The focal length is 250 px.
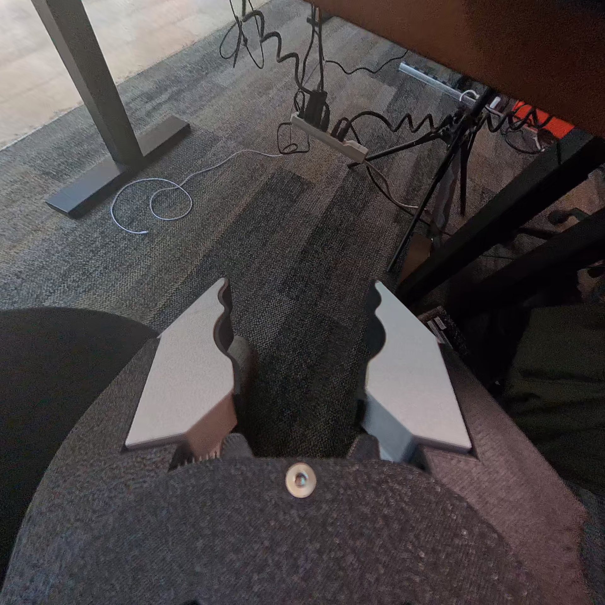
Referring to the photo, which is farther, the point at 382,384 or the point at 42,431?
the point at 42,431

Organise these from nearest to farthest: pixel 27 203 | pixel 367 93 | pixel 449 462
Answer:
pixel 449 462, pixel 27 203, pixel 367 93

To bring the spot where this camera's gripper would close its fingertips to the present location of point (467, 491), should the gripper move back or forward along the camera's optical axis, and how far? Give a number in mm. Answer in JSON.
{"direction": "back", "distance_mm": 102}

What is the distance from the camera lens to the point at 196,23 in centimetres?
134.0

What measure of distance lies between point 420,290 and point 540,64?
68.6 cm

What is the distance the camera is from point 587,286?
3.558 feet

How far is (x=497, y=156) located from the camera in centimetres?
136.3

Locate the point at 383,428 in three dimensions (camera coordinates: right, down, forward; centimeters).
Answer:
(2.2, 3.4, 6.9)

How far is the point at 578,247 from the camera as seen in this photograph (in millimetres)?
497

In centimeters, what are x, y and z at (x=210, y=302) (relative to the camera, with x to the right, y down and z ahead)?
(-3.9, 0.0, 10.9)

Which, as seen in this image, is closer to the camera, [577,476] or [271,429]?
[577,476]

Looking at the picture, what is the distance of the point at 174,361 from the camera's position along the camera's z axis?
8.0 centimetres

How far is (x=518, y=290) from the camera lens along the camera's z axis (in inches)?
24.49

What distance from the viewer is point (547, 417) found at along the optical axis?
1.070 ft

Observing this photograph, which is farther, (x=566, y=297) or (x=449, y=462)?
(x=566, y=297)

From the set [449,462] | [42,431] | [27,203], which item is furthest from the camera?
[27,203]

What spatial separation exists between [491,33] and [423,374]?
12.8 cm

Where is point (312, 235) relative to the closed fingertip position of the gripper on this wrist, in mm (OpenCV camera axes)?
(35, -225, 751)

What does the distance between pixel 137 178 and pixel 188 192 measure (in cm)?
17.2

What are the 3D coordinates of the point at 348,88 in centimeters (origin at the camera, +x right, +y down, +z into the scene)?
(24.6, -115.3, 136.9)

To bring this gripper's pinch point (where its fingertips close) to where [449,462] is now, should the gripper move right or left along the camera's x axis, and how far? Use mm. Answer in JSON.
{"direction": "right", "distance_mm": 32}

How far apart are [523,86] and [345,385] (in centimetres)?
68.0

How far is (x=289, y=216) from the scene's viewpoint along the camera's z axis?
0.919 m

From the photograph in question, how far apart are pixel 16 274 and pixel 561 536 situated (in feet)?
3.320

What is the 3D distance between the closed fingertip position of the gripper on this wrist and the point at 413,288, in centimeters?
66.6

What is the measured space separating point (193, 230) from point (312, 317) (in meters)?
0.475

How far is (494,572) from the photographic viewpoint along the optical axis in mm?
39
